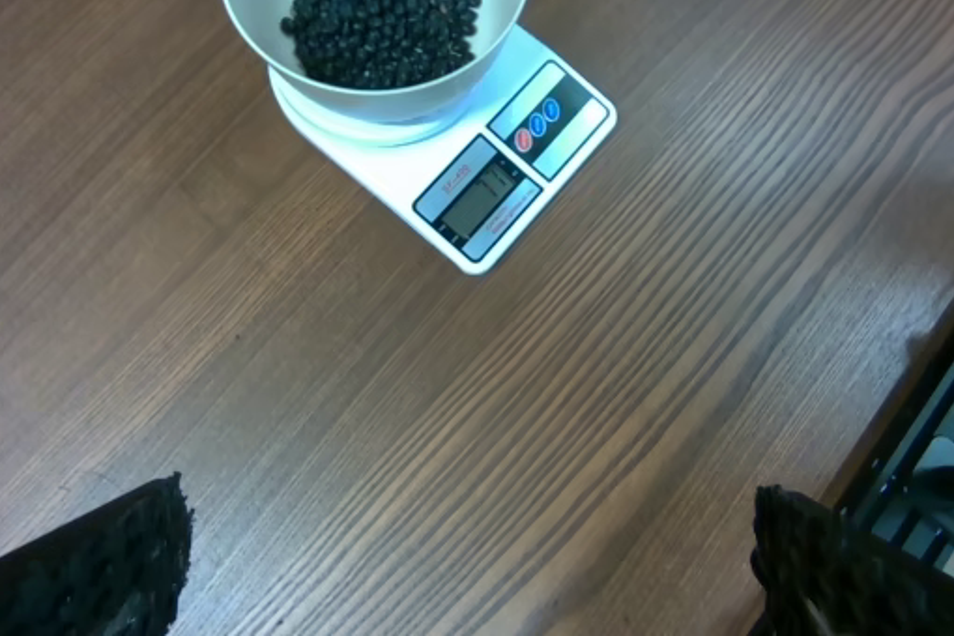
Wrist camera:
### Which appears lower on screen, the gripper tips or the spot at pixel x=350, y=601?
In the image, the spot at pixel x=350, y=601 appears lower than the gripper tips.

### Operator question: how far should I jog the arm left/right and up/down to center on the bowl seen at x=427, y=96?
30 millimetres left and 29 millimetres up should do it.

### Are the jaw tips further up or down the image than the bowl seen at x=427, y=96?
The jaw tips are further down in the image.

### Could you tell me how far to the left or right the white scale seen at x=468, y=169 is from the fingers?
About 10 millimetres left, I think.

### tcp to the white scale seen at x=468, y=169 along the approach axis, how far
Still 311 millimetres.

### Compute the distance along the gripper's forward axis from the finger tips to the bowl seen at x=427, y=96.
It's 264 millimetres.

